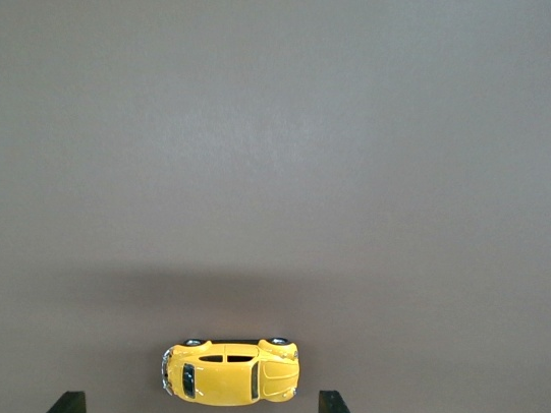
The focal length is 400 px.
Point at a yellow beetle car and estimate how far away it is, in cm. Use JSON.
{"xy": [243, 371], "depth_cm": 29.2}
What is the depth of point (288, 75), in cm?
30.3
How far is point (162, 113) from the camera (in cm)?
30.6
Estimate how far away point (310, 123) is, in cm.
30.8
